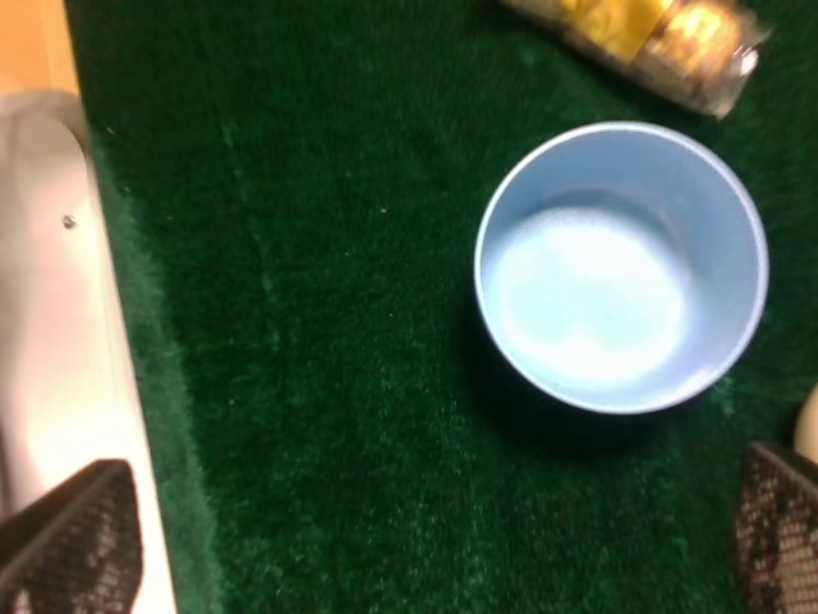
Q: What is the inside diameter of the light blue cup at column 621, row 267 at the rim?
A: 10.8 cm.
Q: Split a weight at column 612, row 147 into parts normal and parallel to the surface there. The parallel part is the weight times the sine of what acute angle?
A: 74 deg.
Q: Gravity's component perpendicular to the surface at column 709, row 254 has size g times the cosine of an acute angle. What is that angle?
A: 80 deg.
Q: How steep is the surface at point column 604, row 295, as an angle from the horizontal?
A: 1 deg.
